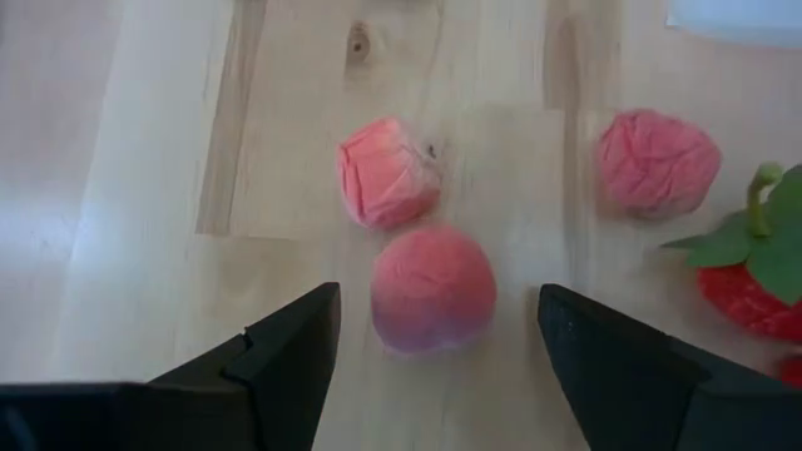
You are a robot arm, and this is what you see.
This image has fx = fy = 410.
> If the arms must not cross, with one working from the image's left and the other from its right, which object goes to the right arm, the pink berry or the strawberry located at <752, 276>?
The strawberry
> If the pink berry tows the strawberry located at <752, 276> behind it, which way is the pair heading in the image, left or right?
Left
